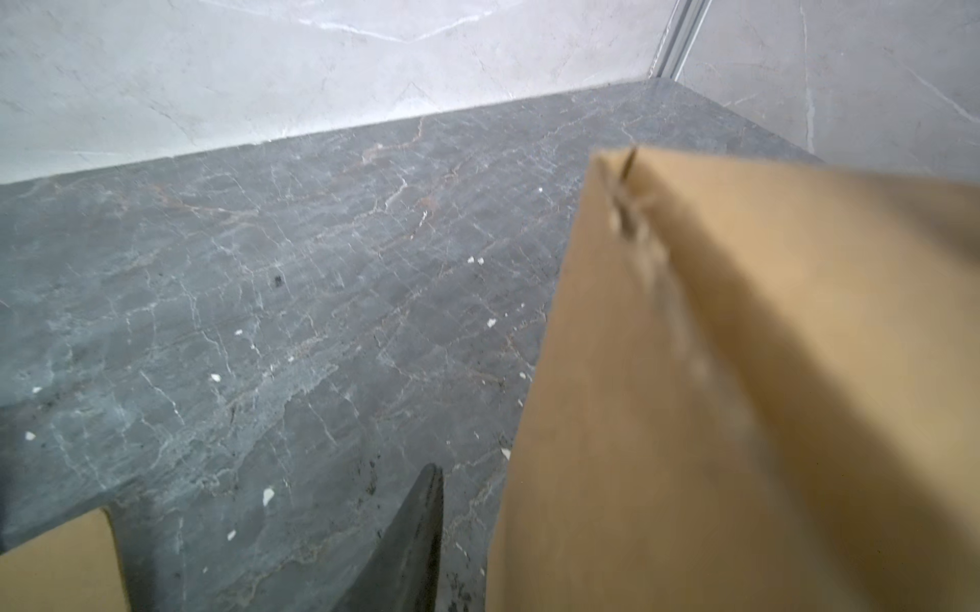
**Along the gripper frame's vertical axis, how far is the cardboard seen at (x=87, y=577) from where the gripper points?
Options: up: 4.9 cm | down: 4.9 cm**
down: 4.9 cm

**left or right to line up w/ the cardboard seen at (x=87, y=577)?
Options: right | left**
left

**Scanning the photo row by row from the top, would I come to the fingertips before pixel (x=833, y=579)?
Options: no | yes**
yes

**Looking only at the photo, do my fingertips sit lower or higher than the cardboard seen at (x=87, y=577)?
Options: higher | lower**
higher

